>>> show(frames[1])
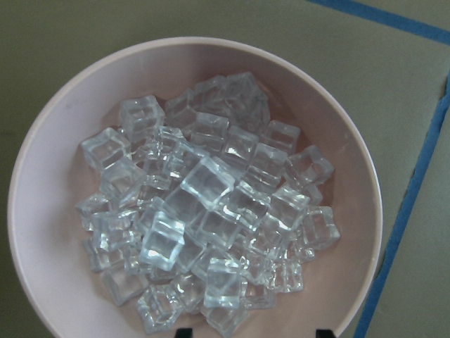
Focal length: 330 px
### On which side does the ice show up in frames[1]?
Left.

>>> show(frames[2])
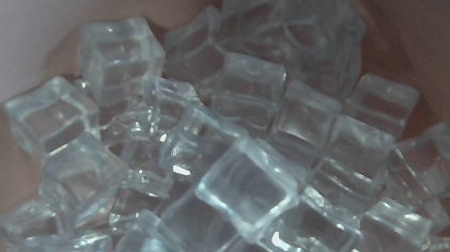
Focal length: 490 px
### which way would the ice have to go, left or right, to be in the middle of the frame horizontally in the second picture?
Right.

